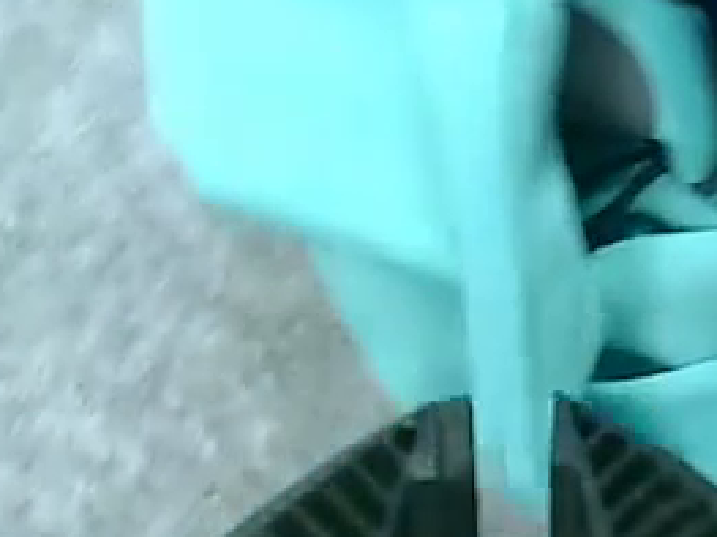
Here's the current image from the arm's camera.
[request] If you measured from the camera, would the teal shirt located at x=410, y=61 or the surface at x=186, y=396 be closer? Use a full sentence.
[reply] Comparing the teal shirt located at x=410, y=61 and the surface at x=186, y=396, the smaller distance from the camera belongs to the teal shirt located at x=410, y=61.
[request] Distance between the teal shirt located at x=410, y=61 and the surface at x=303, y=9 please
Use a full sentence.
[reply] A string stretched from the teal shirt located at x=410, y=61 to the surface at x=303, y=9 would measure 0.027 metres.
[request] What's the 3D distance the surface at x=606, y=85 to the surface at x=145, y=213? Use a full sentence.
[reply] The distance from the surface at x=606, y=85 to the surface at x=145, y=213 is 0.117 metres.
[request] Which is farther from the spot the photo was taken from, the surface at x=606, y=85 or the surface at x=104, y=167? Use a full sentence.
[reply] Looking at the surface at x=606, y=85 and the surface at x=104, y=167, the one further back is the surface at x=104, y=167.
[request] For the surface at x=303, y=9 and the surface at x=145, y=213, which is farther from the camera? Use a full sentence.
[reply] Depth comparison of the surface at x=303, y=9 and the surface at x=145, y=213: the farther is the surface at x=145, y=213.
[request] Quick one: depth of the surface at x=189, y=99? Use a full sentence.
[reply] Relative to the camera, the surface at x=189, y=99 sits at a depth of 0.194 metres.
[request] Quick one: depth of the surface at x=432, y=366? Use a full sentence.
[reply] The distance from the camera to the surface at x=432, y=366 is 0.193 metres.
